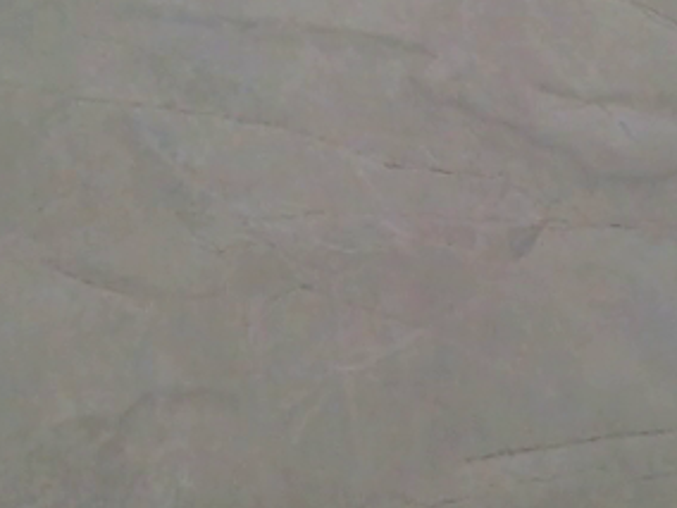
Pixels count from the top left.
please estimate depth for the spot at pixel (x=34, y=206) 7.9 inches
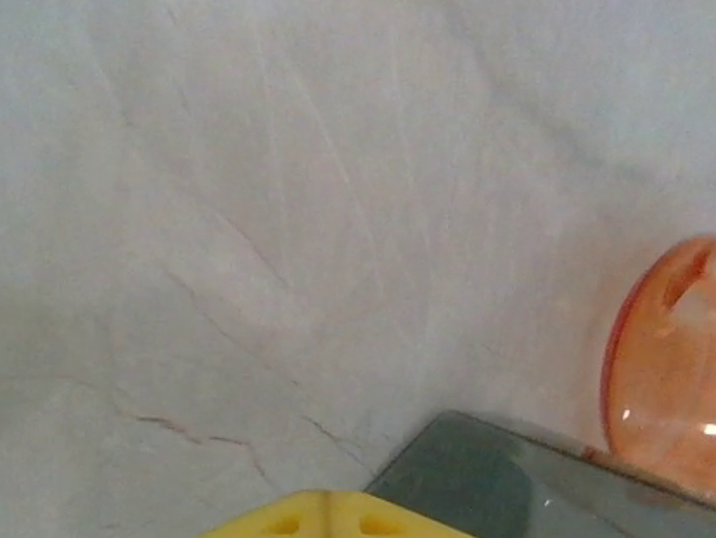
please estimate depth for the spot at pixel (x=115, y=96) 4.8 inches
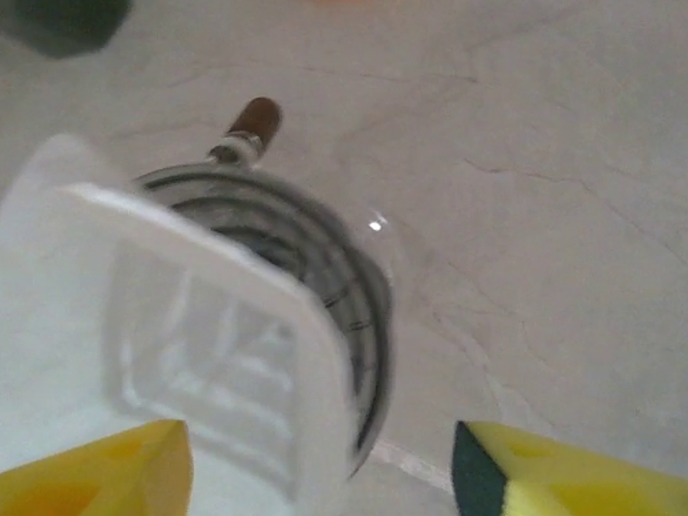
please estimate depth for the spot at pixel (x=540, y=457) 3.0 inches
